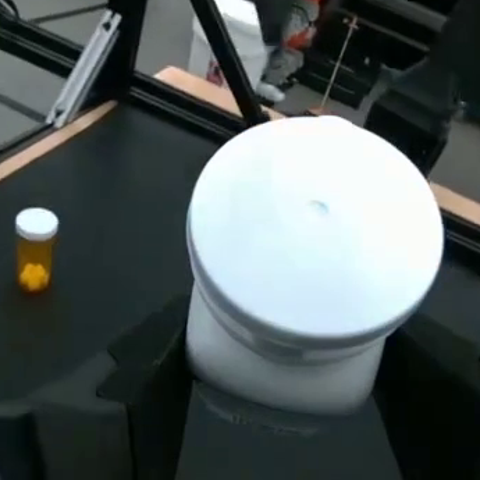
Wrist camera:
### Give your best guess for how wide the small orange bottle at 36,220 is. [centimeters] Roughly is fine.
Roughly 2 cm

